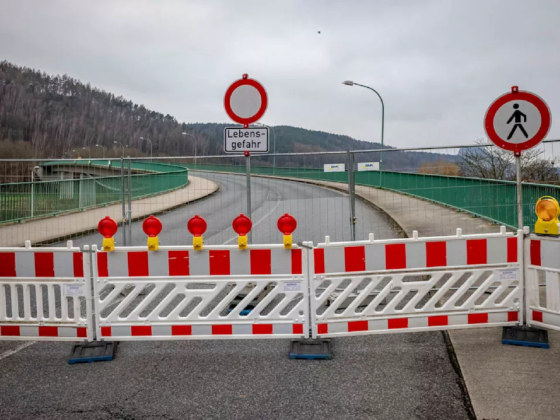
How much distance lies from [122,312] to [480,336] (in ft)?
13.6

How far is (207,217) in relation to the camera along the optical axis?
32.6 feet

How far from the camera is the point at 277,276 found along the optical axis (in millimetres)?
5406

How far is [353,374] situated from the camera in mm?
4717

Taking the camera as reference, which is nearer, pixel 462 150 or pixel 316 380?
pixel 316 380

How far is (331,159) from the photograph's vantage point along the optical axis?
951 centimetres

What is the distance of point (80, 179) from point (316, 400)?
14379mm

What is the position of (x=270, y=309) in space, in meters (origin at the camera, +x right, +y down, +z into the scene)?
(-0.12, 1.26, 6.92)

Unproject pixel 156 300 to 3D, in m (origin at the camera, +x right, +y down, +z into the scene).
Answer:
(-1.67, 1.22, 7.35)

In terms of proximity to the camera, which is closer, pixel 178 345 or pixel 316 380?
pixel 316 380

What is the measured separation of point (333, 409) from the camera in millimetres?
3950

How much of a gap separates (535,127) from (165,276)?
167 inches

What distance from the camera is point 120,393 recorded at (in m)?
4.38

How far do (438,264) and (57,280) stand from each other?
384cm

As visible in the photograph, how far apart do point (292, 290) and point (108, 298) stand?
181 cm

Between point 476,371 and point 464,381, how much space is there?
0.26 m

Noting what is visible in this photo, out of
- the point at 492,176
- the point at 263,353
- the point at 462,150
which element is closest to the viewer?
the point at 263,353

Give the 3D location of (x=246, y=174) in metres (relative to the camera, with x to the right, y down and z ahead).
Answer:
(-0.45, -0.48, 7.40)

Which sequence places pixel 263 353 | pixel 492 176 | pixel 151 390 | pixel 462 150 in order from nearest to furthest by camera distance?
1. pixel 151 390
2. pixel 263 353
3. pixel 462 150
4. pixel 492 176

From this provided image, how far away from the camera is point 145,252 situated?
5.44 meters

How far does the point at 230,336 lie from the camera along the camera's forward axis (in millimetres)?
5388

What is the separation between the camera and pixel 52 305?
544 centimetres

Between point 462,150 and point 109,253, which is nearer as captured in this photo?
point 109,253
